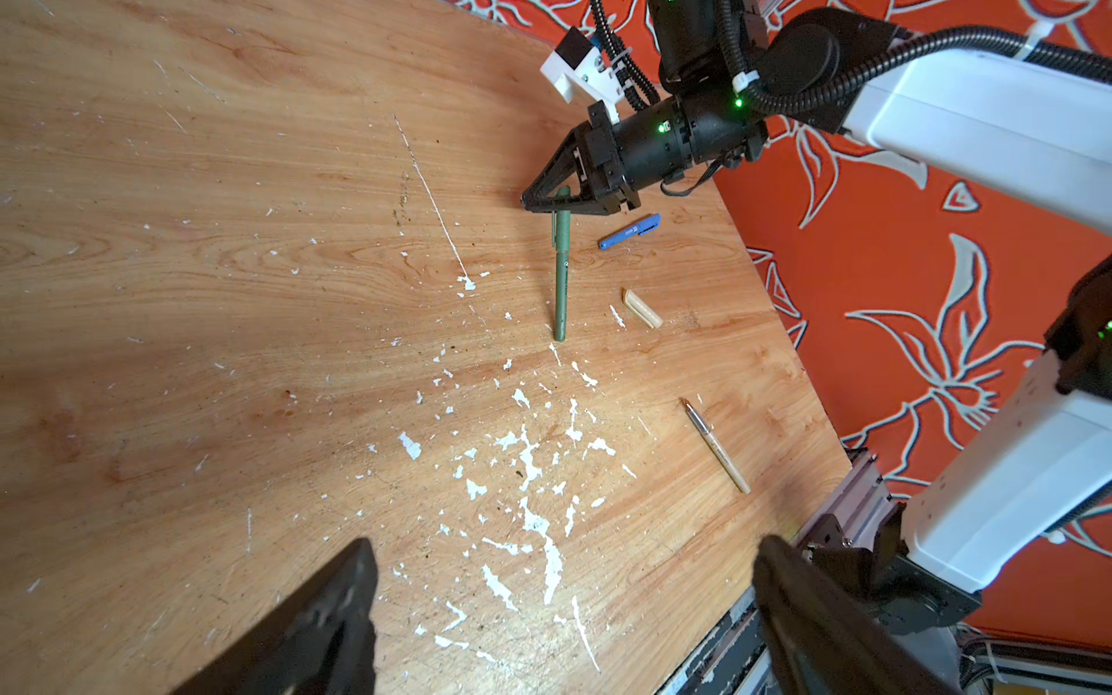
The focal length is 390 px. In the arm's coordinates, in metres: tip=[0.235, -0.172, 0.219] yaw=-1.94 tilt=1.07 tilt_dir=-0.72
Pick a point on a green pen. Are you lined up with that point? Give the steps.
Green pen: pixel (562, 218)
Going straight down, the gripper lands at: (387, 565)
Error right in the picture ≈ 0.088 m
Error up in the picture ≈ 0.263 m
Picture right, in the arm's axes = (cos(yaw), sin(yaw)) = (cos(-1.94), sin(-1.94)) = (-0.361, -0.933)
Picture up, in the arm's axes = (-sin(yaw), cos(yaw)) = (0.933, -0.361)
Move = error right · picture right + error up · picture up = 0.088 · (-0.361, -0.933) + 0.263 · (0.933, -0.361) = (0.214, -0.177) m
Goal = tip + move = (0.235, -0.172) + (0.214, -0.177) = (0.449, -0.349) m
Distance to move = √(0.214² + (-0.177)²) = 0.278 m
Lined up (within 0.02 m)? 0.278 ≥ 0.02, so no
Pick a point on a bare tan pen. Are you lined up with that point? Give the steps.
Bare tan pen: pixel (701, 423)
Going straight down, the gripper lands at: (387, 565)
Error right in the picture ≈ 0.310 m
Error up in the picture ≈ 0.130 m
Picture right, in the arm's axes = (cos(yaw), sin(yaw)) = (cos(-1.94), sin(-1.94)) = (-0.361, -0.933)
Picture up, in the arm's axes = (-sin(yaw), cos(yaw)) = (0.933, -0.361)
Move = error right · picture right + error up · picture up = 0.310 · (-0.361, -0.933) + 0.130 · (0.933, -0.361) = (0.009, -0.336) m
Goal = tip + move = (0.235, -0.172) + (0.009, -0.336) = (0.244, -0.508) m
Distance to move = √(0.009² + (-0.336)²) = 0.336 m
Lined up (within 0.02 m)? 0.336 ≥ 0.02, so no
